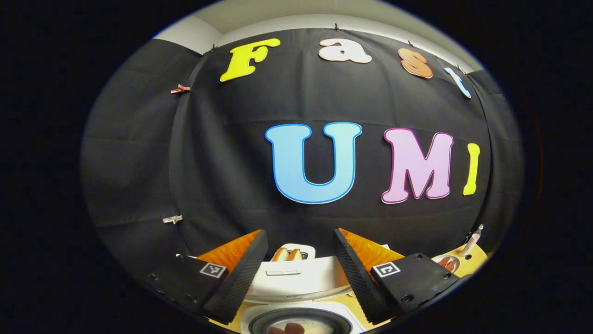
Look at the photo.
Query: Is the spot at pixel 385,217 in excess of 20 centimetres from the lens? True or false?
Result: true
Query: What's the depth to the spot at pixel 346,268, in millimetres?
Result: 89 millimetres
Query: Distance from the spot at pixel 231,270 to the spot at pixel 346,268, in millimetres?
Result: 86 millimetres
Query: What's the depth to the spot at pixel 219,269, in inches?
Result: 2.5 inches
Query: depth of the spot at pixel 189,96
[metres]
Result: 0.530 metres
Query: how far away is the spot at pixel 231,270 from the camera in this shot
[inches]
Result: 2.8 inches
